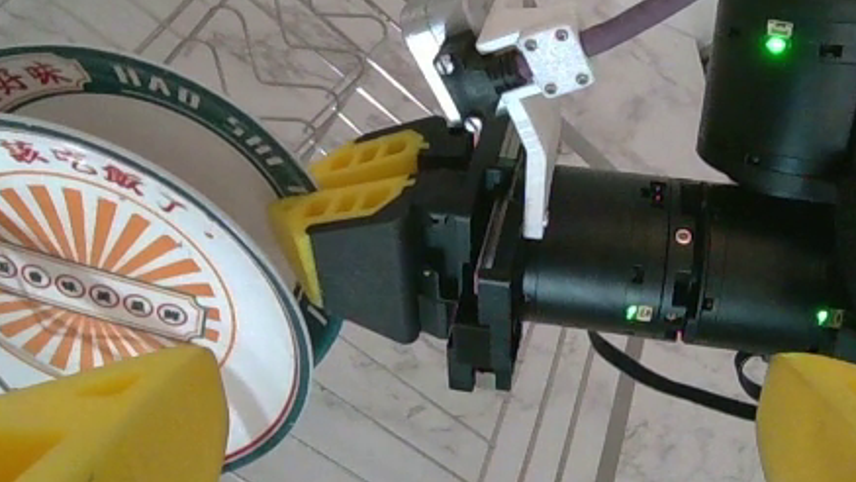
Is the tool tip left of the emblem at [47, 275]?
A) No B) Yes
A)
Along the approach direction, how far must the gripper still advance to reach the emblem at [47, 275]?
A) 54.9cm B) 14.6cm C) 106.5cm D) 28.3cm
B)
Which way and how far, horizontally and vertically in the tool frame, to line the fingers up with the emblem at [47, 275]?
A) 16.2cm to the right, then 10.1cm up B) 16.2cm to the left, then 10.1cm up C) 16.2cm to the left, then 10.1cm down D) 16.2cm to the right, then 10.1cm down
C)
